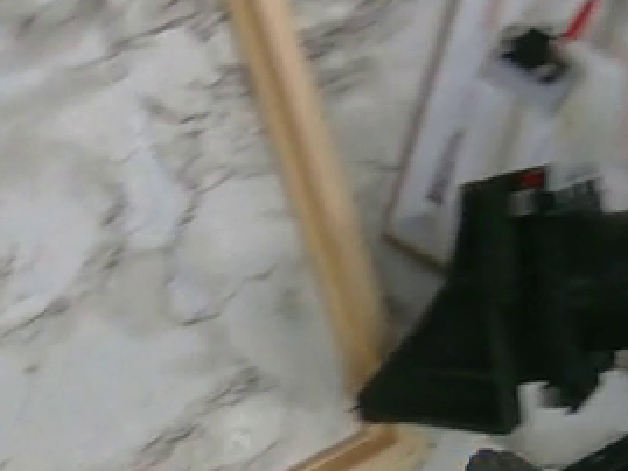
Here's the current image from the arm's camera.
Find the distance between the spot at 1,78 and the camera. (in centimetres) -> 37.5 cm
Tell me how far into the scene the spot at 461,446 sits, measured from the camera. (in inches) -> 19.0 in
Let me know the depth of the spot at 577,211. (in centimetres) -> 37.3 cm
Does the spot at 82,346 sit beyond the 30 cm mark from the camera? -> yes
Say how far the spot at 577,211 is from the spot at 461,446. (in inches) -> 6.5 in
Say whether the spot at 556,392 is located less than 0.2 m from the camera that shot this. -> no
